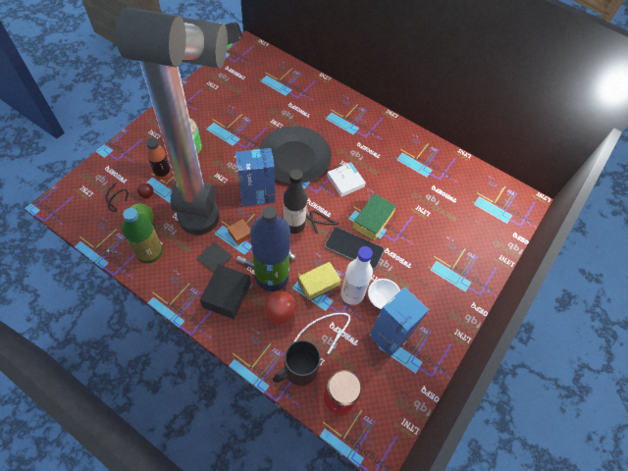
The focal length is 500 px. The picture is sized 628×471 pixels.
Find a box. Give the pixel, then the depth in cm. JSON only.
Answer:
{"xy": [397, 321], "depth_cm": 104.1}

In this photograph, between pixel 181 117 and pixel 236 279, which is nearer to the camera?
pixel 181 117

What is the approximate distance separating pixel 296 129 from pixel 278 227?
560mm

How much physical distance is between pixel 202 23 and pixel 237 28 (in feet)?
0.523

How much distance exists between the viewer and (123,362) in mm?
1815

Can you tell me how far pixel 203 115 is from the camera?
1.542 meters

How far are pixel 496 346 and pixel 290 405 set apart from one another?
483mm

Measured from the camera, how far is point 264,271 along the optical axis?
1165 mm

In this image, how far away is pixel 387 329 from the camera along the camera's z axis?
3.637 ft

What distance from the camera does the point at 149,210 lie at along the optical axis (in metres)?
1.306

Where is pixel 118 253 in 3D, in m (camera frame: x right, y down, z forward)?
(-0.509, 0.047, 1.288)

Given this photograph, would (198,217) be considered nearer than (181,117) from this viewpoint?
No

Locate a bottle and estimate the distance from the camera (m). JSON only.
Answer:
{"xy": [295, 202], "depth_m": 1.224}

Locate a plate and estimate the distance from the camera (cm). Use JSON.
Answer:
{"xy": [297, 152], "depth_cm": 148.5}

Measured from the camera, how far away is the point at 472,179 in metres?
1.477

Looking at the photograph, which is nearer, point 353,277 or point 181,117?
point 181,117

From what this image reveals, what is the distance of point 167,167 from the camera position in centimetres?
138.9

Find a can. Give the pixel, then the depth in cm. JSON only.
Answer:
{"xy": [342, 392], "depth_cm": 104.4}

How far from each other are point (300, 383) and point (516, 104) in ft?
2.952

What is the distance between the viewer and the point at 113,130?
234.3cm

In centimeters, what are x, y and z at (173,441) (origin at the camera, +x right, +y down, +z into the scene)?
(-48.1, 70.2, 169.5)
